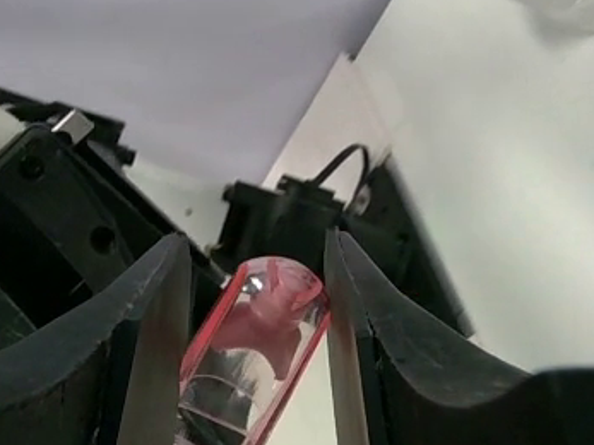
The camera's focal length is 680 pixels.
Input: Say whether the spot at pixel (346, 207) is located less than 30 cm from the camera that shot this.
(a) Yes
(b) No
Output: b
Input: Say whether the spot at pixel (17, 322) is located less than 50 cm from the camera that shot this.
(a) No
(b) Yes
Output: b
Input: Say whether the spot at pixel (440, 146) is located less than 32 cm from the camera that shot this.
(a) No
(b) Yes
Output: a
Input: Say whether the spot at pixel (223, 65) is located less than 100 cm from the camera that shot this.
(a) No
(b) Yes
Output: b
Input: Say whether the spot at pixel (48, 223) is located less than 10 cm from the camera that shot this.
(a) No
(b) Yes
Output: a
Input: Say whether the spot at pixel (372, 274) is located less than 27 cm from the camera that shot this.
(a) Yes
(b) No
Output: a
